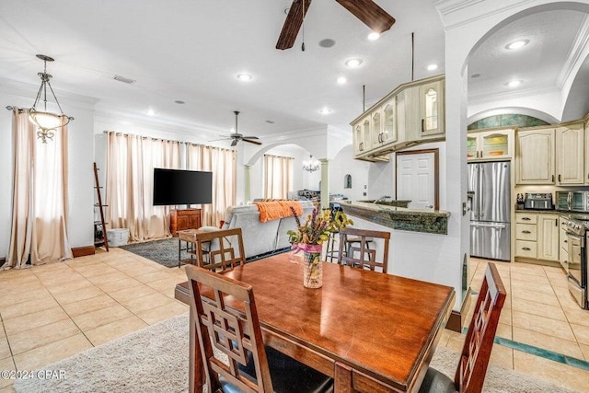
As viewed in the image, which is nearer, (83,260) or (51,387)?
(51,387)

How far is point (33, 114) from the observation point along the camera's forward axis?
363cm

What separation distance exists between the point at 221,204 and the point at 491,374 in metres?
7.11

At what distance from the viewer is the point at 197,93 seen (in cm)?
474

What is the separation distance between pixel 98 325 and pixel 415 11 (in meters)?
4.08

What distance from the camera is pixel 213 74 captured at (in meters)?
3.91

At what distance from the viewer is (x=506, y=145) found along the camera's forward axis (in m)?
4.71

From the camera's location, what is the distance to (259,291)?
142cm

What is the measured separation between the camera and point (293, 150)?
1148 centimetres

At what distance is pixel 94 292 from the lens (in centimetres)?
332

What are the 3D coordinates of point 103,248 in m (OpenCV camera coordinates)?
(-3.86, 1.04, 5.55)

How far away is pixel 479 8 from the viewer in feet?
7.52

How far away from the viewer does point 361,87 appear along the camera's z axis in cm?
442

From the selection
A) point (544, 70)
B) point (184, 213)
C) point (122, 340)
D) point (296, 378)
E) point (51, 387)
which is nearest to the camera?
point (296, 378)

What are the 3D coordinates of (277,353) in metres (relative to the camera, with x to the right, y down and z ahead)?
(-0.08, 0.75, 1.30)

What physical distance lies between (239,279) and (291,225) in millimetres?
3624

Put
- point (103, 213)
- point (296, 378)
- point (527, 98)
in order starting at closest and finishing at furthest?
point (296, 378) < point (527, 98) < point (103, 213)

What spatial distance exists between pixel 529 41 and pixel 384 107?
161cm

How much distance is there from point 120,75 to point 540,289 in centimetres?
634

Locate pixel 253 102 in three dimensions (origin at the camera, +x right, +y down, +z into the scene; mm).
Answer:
(-777, -1782, 5211)

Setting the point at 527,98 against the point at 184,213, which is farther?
the point at 184,213

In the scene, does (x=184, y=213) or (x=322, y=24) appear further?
(x=184, y=213)

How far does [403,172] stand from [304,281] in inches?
199
